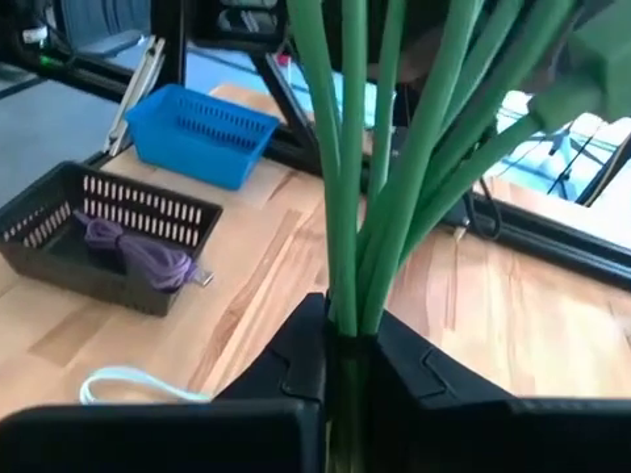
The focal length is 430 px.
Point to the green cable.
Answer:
(379, 157)

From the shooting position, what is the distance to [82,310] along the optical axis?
331 mm

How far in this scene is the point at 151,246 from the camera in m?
0.317

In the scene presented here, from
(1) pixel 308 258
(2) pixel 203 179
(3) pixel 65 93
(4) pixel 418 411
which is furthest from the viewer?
(3) pixel 65 93

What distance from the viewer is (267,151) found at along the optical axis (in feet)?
1.837

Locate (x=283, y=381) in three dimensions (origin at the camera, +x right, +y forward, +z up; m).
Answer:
(-0.005, 0.063, -0.021)

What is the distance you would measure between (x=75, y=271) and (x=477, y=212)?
465mm

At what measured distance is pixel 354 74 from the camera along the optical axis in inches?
3.12

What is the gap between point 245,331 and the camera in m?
0.355

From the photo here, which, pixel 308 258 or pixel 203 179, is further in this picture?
pixel 203 179

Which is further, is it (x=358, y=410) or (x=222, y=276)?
(x=222, y=276)

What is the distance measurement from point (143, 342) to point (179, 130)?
0.317 m

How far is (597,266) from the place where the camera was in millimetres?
531

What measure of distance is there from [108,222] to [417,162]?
1.153 feet

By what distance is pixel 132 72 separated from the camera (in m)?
0.617

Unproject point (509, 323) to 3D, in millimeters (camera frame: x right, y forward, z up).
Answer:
(197, 439, -89)

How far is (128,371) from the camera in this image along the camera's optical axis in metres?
0.297

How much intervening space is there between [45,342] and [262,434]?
0.338 metres
